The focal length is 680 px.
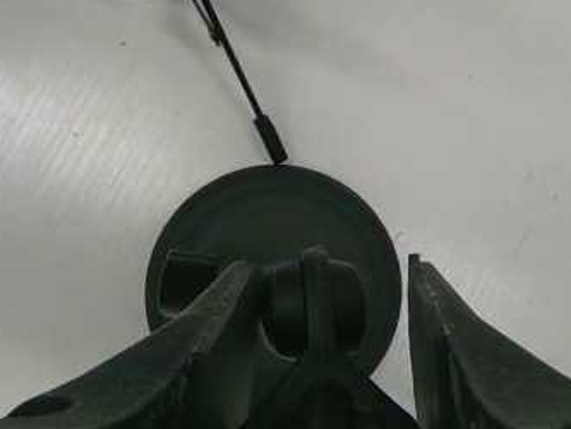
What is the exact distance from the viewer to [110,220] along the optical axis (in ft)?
1.054

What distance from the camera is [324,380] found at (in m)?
0.118

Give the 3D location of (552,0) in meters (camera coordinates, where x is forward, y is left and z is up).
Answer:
(0.336, -0.140, 0.112)

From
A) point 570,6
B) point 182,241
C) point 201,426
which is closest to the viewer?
point 201,426

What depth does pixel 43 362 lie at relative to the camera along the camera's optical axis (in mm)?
316

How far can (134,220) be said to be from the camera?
0.322 m

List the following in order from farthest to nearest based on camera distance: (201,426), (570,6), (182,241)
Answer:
(570,6)
(182,241)
(201,426)

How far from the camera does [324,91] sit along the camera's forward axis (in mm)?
329

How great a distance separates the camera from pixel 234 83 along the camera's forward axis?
1.075 feet

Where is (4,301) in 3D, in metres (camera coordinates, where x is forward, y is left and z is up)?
(0.317, 0.125, -0.038)

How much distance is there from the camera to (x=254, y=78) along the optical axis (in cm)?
32.8

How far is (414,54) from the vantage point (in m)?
0.331

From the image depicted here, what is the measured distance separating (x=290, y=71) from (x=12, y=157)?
0.134m

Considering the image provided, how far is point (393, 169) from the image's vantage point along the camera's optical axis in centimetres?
32.7

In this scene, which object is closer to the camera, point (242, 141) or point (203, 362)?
point (203, 362)

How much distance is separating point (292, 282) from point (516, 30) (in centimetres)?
25.7

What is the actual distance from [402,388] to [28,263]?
7.14 inches

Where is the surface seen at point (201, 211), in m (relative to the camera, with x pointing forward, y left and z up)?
(0.314, 0.038, 0.001)

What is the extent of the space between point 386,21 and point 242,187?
0.364 feet

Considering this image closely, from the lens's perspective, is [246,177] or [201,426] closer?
[201,426]

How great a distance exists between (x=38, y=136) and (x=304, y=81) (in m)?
0.126

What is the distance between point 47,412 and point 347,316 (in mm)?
66

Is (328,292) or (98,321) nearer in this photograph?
(328,292)
